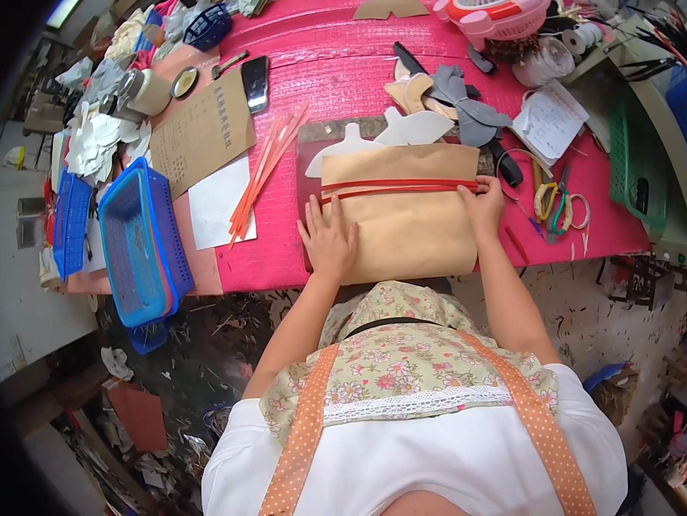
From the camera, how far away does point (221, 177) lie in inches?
22.28

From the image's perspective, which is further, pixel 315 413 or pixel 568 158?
pixel 568 158

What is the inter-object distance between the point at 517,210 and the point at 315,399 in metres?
0.535

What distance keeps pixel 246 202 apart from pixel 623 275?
2118 mm

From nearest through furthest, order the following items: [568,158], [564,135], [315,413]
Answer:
[315,413] → [564,135] → [568,158]

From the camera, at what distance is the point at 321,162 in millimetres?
497

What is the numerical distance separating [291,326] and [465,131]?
47.9cm

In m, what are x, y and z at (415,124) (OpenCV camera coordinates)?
(0.128, -0.251, 0.437)

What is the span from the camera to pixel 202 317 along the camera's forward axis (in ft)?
5.218

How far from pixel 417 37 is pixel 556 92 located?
1.214 ft

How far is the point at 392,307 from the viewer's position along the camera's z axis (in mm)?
436

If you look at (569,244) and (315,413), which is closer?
(315,413)

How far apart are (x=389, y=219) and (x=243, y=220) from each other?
0.324 m

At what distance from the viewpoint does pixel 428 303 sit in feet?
1.463

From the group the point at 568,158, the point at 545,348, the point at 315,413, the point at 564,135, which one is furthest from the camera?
the point at 568,158

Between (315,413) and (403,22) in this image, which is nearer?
(315,413)

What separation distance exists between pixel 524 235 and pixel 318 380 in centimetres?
51.9

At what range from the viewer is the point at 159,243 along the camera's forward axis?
0.490 meters

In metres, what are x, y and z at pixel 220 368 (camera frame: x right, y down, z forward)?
(-0.901, 0.778, 1.625)

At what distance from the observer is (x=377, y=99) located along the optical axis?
49.1 centimetres

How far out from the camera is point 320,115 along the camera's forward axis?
0.511 meters

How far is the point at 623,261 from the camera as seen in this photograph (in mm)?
990

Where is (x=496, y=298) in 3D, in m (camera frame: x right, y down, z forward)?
(0.228, 0.062, 0.347)
